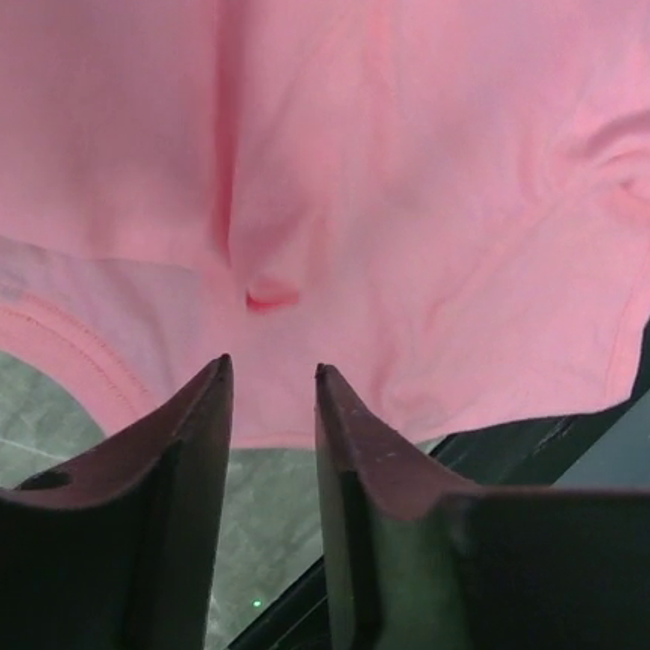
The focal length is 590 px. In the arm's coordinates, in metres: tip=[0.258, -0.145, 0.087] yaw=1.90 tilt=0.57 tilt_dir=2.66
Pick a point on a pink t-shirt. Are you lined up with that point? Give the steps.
Pink t-shirt: pixel (122, 163)
Going straight down, the gripper lands at: (189, 258)
Offset right in the picture ≈ -0.019 m
Offset up in the picture ≈ 0.037 m
Picture right, in the arm's axes = (cos(yaw), sin(yaw)) = (cos(1.90), sin(1.90)) = (-0.323, 0.946)
Picture up, in the arm's axes = (-sin(yaw), cos(yaw)) = (-0.946, -0.323)
Move = offset right · picture right + offset up · picture up = -0.019 · (-0.323, 0.946) + 0.037 · (-0.946, -0.323) = (-0.029, -0.030) m
New position = tip + move = (0.258, -0.145) + (-0.029, -0.030) = (0.229, -0.175) m
Length of the move = √((-0.029)² + (-0.030)²) = 0.042 m
Lined up (within 0.02 m)? 0.042 ≥ 0.02, so no
